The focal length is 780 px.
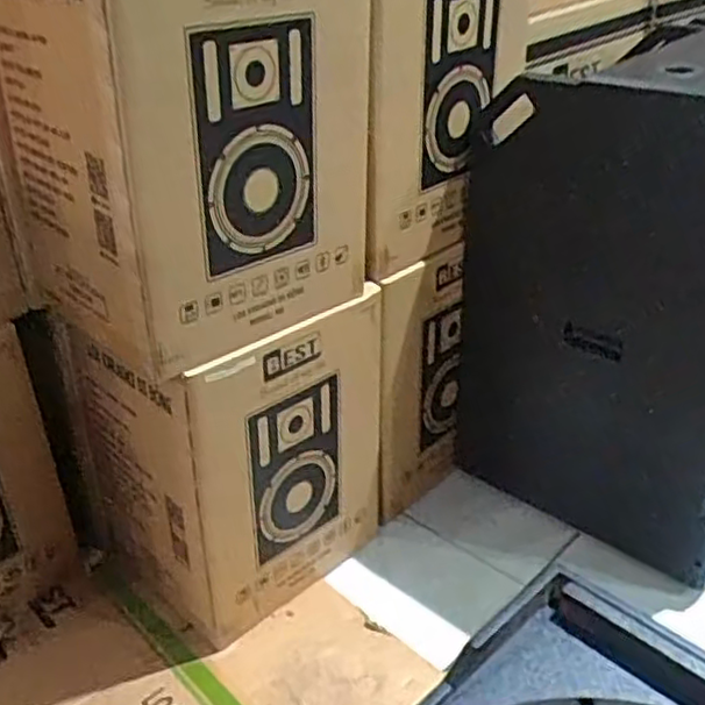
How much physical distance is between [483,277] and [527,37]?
43.5 centimetres

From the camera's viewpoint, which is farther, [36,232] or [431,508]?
[431,508]

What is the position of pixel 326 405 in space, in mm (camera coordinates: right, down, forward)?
(-44, 87, 1277)

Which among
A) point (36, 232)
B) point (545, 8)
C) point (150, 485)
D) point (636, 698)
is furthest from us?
point (545, 8)

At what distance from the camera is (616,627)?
708mm

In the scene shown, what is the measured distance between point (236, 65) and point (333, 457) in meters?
0.689

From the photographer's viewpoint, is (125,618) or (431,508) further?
(431,508)

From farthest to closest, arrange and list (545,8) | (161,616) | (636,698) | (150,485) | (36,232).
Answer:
(545,8) > (161,616) > (150,485) > (36,232) > (636,698)

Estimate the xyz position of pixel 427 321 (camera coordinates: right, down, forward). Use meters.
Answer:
(0.135, -0.056, 1.425)

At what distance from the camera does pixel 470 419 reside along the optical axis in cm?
160.4

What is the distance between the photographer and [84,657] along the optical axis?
1320 mm

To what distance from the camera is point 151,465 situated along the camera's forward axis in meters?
1.197

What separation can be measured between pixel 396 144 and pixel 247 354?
41.1 centimetres

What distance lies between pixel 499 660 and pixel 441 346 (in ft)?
2.801

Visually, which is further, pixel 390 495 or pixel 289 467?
pixel 390 495

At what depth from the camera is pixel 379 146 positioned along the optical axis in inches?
47.15

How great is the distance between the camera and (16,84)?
3.161ft

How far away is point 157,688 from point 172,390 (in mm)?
534

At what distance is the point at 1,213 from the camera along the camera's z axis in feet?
3.635

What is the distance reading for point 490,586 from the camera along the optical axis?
57.55 inches

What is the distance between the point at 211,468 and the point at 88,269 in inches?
12.84

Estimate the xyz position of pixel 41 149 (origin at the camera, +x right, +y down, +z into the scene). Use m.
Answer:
(-0.403, -0.263, 0.992)

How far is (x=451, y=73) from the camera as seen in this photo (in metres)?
1.258
